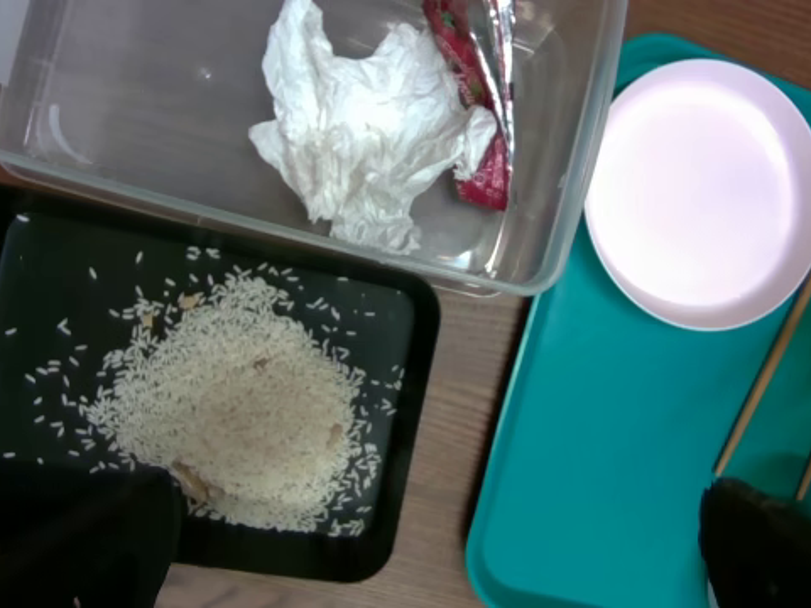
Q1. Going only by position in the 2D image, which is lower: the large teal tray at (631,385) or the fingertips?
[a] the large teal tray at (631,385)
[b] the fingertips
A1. [b]

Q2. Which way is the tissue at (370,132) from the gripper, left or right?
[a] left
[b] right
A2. [a]

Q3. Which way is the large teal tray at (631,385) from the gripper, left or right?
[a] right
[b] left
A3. [a]

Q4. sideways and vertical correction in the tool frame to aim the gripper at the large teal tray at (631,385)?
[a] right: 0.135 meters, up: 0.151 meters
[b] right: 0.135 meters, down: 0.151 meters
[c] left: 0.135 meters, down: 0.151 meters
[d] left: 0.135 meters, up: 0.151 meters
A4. [b]

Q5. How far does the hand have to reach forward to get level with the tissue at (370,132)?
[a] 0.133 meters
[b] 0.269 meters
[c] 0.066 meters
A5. [b]

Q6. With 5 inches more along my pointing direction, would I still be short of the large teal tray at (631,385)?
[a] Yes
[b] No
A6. [a]

